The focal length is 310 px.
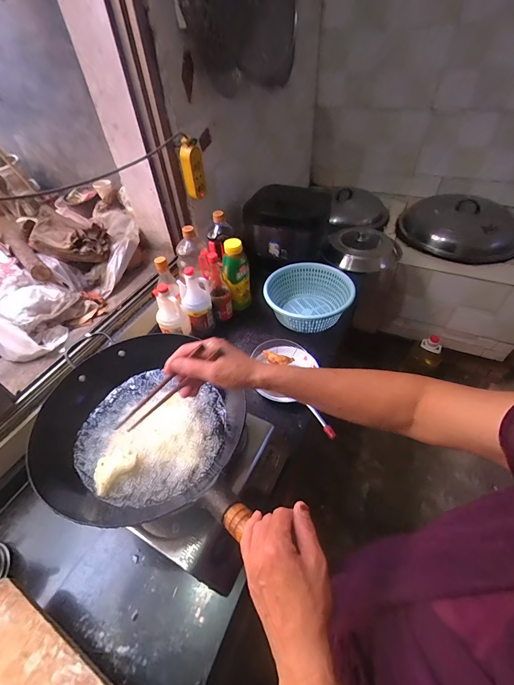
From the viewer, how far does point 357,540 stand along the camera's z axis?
1.25 metres

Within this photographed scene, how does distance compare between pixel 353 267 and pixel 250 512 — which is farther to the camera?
pixel 353 267

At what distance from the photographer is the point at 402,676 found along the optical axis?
0.852 feet

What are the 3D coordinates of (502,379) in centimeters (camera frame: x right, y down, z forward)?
(118.5, 18.0, 149.2)

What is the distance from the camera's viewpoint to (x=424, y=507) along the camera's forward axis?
1.29 m

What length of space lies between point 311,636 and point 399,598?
96 millimetres

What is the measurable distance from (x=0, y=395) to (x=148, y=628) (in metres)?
0.53

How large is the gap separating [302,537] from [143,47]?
3.164 feet

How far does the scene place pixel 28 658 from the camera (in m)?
0.42

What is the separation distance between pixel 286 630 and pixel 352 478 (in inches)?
47.68

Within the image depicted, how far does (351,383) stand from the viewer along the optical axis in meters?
0.42

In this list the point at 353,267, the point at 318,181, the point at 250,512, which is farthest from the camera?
the point at 318,181

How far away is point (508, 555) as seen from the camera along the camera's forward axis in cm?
21.5

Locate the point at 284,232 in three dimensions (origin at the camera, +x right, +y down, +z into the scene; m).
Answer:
(0.096, -0.381, 1.070)

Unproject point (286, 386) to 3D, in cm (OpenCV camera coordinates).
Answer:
(4.1, 6.1, 42.9)

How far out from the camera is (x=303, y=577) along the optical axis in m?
0.28

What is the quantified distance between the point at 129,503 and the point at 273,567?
0.30 m

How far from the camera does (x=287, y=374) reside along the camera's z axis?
0.43m

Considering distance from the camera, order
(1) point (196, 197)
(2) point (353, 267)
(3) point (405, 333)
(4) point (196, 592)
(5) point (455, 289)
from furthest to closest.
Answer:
(3) point (405, 333), (5) point (455, 289), (2) point (353, 267), (1) point (196, 197), (4) point (196, 592)

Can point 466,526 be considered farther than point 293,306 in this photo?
No

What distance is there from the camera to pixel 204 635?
510 millimetres

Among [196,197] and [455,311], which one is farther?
[455,311]

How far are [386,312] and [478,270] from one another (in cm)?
39.6
